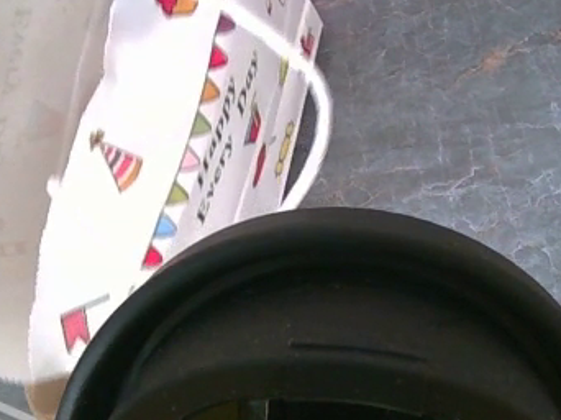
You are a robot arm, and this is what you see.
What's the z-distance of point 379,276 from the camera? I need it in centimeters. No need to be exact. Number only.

9

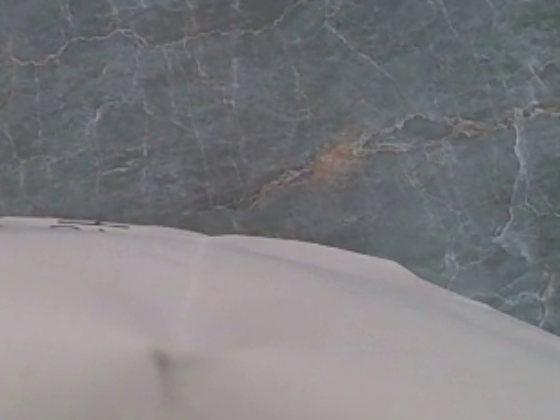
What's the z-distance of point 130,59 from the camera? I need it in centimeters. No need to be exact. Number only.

24

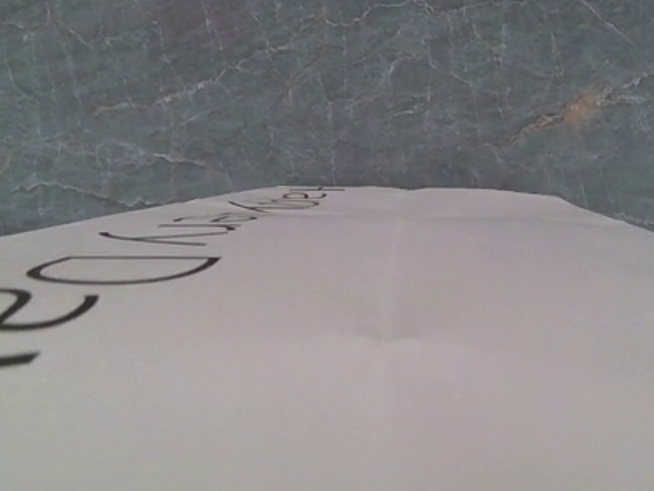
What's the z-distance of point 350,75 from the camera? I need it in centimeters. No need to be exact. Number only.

27

